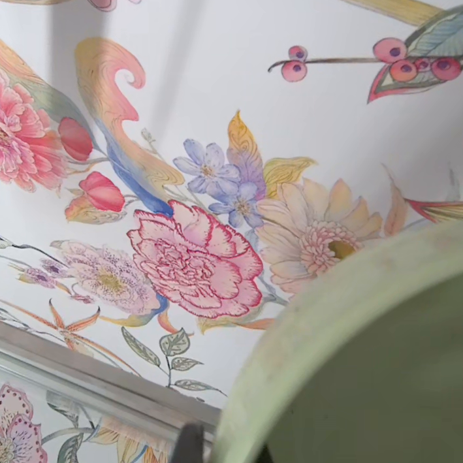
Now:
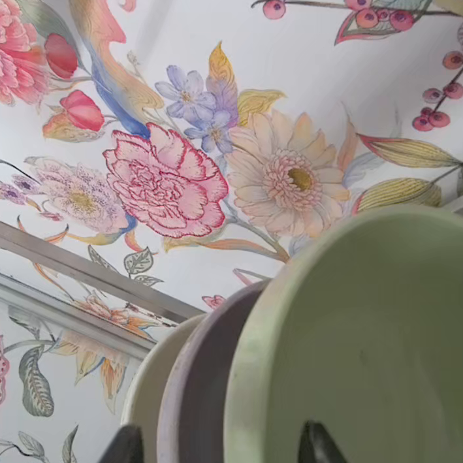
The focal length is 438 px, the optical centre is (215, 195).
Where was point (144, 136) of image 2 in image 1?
[167, 214]
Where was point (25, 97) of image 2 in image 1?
[44, 182]
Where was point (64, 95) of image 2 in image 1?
[82, 178]
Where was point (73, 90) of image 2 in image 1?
[91, 172]
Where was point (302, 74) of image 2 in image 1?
[333, 137]
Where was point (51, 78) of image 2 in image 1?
[68, 162]
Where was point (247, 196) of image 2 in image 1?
[284, 273]
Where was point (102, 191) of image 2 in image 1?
[130, 271]
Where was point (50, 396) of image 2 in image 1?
out of view
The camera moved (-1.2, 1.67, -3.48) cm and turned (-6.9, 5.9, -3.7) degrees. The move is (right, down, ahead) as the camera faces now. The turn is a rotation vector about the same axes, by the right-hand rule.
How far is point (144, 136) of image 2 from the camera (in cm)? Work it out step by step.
In image 1: (167, 214)
Lens distortion: small
With the camera's turn undone = (167, 214) rotated by (6.9, -5.9, 3.7) degrees = (121, 156)
Shift in x = 121 - 144 = -23 px
Pixels from centre = 121 - 215 = -94 px
Depth = (focal length · move right - pixels from centre · move ahead) / shift = (438 · (-1.2) - (-94) · (-3.48)) / (-23) = (-525.6 - 327.12) / (-23) = -852.72 / (-23) = 37.1 cm
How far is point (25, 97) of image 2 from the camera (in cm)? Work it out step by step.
In image 1: (44, 182)
Lens distortion: small, but non-square pixels can throw off triangulation
Estimated depth ≈ 38.5 cm
